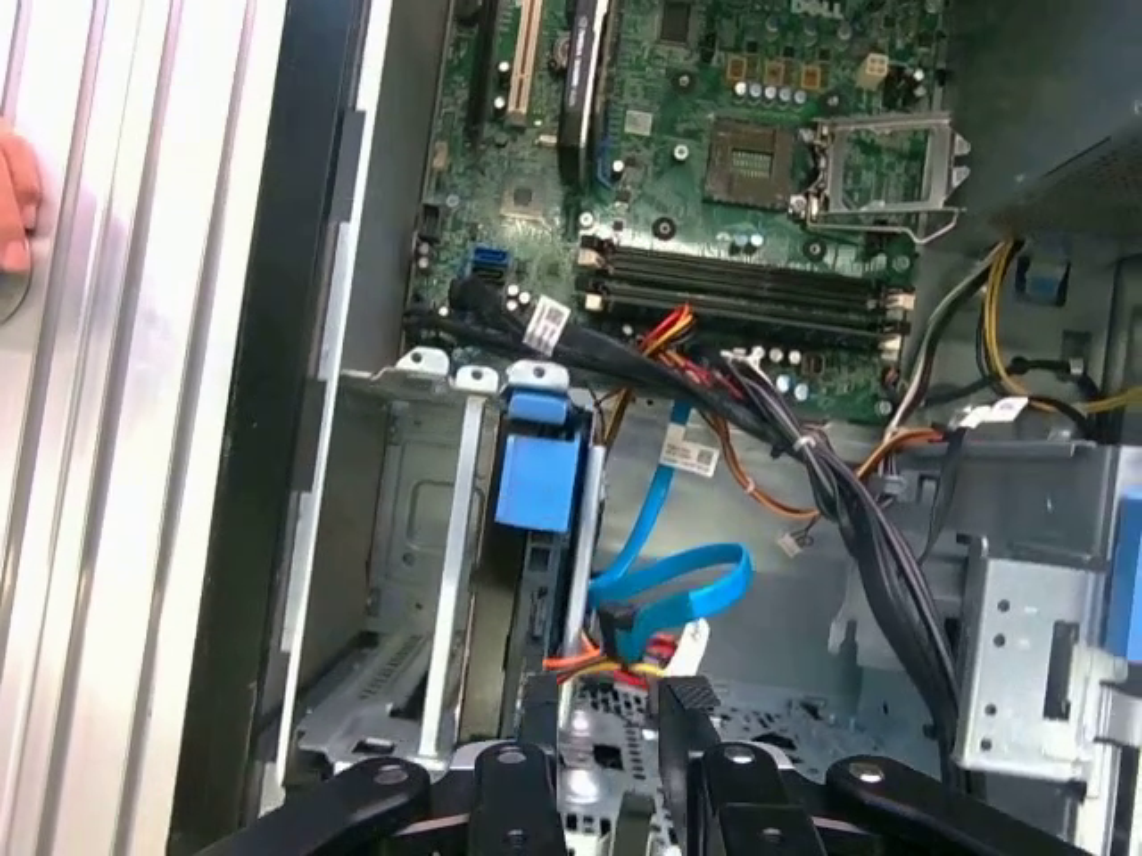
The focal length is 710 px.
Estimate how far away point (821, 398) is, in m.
0.35
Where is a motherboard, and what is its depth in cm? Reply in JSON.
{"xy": [743, 161], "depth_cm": 34.9}
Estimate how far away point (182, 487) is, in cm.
36.9
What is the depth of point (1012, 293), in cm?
35.7
